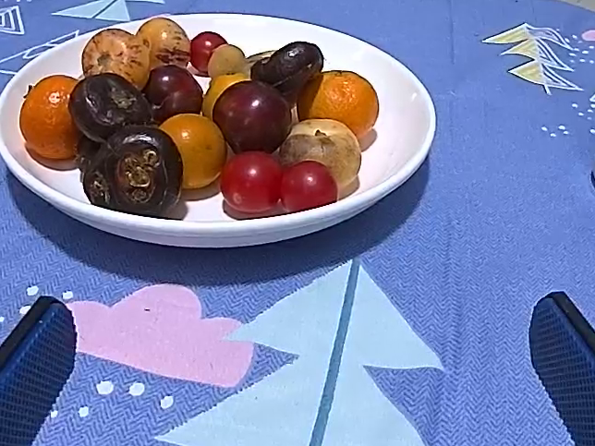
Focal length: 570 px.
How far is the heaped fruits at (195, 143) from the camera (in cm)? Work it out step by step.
Actual size ≈ 3.8 cm
Opposite edges: (184, 114), (212, 187)
Size in the image = √((212 - 184)² + (187 - 114)²) = 78 px
Depth = focal length · actual size / size in the image = 570 · 3.8 / 78 = 27.8 cm
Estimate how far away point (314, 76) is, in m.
0.309
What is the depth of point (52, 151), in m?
0.282
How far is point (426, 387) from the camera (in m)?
0.204
